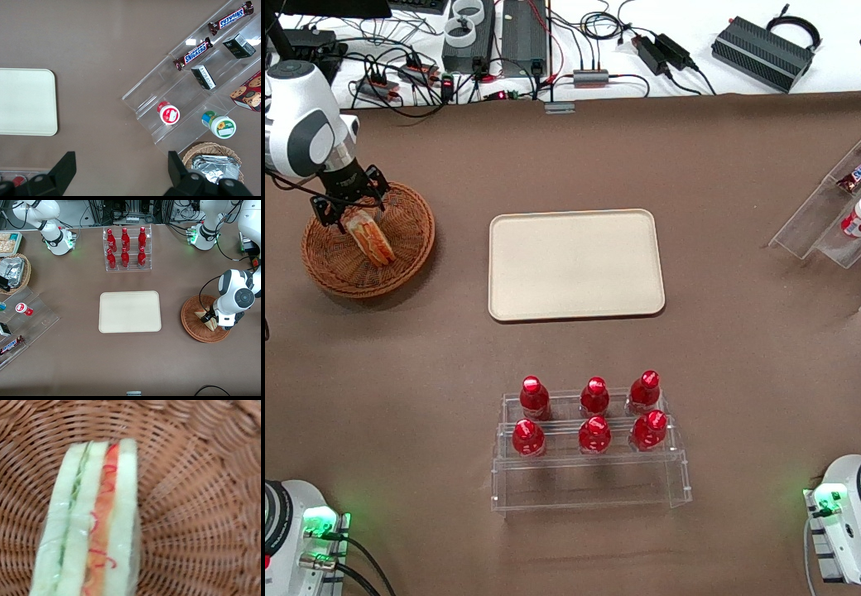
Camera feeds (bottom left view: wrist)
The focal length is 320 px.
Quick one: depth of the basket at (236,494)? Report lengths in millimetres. Its depth is about 233 millimetres.
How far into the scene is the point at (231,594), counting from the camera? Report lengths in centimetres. Around 24.5 centimetres.
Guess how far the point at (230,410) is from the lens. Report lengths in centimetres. About 19.3 centimetres from the camera.
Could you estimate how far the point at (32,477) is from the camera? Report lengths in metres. The depth is 0.233 metres.
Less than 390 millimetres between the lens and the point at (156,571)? Yes
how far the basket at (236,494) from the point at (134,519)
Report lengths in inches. Roughly 3.5 inches.
